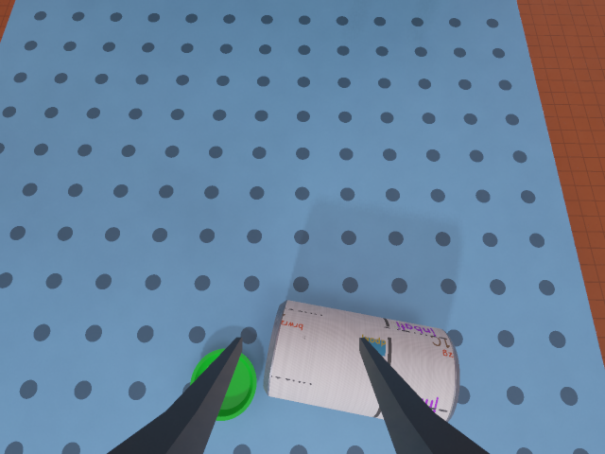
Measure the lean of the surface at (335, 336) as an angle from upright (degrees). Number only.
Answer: 66
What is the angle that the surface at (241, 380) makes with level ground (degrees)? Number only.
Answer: 0
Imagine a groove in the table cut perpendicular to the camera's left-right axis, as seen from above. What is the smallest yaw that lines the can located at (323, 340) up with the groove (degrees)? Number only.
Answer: 81
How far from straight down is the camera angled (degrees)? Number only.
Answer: 18
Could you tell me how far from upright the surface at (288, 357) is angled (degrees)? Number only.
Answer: 82
